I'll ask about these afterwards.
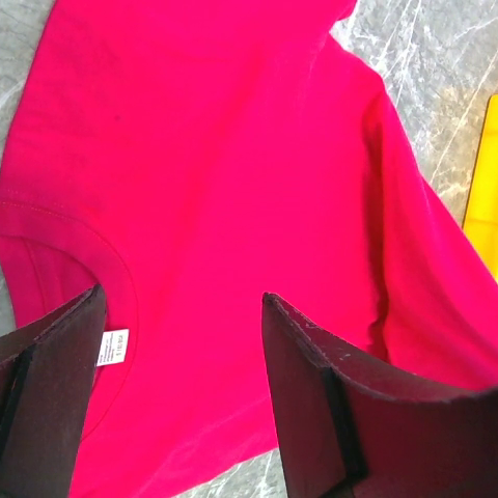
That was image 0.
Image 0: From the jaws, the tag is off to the left as seen in the photo.
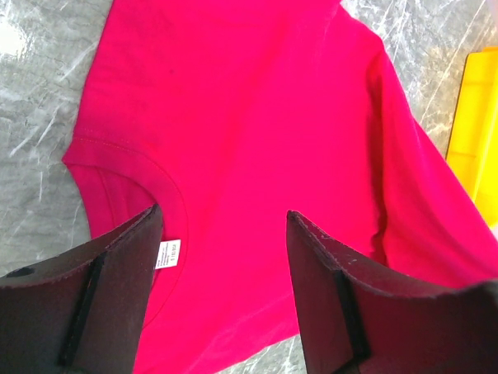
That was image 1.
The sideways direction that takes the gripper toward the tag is left.
